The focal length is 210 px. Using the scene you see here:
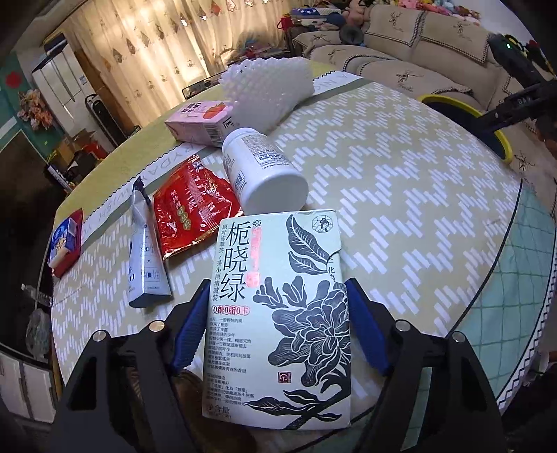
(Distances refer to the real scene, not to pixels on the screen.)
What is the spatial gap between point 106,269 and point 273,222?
200 millimetres

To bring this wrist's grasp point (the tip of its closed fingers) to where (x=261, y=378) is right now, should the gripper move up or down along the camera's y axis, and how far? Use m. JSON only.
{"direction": "down", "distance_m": 0.031}

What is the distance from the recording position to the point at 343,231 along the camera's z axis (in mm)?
148

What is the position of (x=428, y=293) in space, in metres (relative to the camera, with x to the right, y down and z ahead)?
(0.099, 0.041, 0.110)

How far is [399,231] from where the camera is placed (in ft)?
0.452

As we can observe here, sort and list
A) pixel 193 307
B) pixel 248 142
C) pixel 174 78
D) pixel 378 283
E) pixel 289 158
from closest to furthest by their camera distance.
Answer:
pixel 193 307 → pixel 378 283 → pixel 248 142 → pixel 289 158 → pixel 174 78

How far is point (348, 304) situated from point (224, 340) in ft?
0.206

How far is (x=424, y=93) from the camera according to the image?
2.349 ft

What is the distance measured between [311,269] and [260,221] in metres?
0.041

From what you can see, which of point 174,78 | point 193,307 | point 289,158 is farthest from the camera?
point 174,78

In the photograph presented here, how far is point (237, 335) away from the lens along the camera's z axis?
0.302 ft

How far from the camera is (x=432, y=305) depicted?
0.105 meters

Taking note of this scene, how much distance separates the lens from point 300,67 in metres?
0.217

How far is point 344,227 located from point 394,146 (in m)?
0.114

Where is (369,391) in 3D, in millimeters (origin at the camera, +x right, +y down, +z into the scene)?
(53, 92, 89)

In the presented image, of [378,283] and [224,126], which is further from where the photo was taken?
[224,126]

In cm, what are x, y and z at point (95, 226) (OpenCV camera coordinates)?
(-26.1, -0.5, 22.6)

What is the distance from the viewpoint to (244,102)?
0.194 meters

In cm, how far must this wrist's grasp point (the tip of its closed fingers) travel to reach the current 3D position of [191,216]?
8.8

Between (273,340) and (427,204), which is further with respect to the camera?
(427,204)

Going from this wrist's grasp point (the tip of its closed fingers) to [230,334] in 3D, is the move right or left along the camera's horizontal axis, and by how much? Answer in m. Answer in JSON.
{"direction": "left", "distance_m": 0.022}

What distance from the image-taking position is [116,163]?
27.9cm

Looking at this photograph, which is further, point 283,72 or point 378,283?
point 283,72

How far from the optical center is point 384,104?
9.09 inches

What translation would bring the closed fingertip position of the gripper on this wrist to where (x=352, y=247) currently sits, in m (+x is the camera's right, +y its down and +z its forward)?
(0.051, -0.023, 0.009)

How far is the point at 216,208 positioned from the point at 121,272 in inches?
4.90
